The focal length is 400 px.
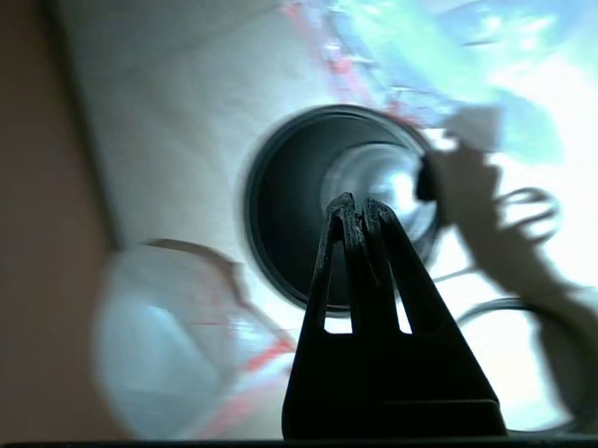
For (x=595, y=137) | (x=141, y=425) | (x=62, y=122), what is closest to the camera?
(x=595, y=137)

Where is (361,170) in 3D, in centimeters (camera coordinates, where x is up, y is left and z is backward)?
(9.3, -11.0, -69.7)

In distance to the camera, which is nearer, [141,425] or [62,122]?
[141,425]

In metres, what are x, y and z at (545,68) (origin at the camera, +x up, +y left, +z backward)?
(0.241, -0.383, -0.590)

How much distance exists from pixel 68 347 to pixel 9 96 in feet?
1.66

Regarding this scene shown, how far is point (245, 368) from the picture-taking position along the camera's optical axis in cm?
82.4

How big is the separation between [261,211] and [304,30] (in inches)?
16.72

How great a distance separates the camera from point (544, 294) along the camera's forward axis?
63.2 cm

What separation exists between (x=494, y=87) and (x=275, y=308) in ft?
1.86

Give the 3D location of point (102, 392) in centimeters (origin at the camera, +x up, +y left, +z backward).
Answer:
(-34.3, 39.7, -83.3)

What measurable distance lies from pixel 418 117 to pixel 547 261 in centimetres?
32.3

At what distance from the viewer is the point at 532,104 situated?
60.4cm

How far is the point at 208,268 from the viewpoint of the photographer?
849 mm

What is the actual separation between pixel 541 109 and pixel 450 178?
0.17 m

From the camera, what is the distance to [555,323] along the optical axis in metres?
0.63

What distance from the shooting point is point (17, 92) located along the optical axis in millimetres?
839

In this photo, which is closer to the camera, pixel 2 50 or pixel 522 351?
pixel 522 351

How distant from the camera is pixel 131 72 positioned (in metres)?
0.93

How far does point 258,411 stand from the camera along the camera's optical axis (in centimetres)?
86.5

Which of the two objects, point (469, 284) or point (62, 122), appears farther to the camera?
point (62, 122)

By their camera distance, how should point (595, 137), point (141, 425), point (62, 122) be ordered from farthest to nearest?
1. point (62, 122)
2. point (141, 425)
3. point (595, 137)

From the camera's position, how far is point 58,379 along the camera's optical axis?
76.6 centimetres

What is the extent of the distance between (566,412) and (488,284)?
250mm
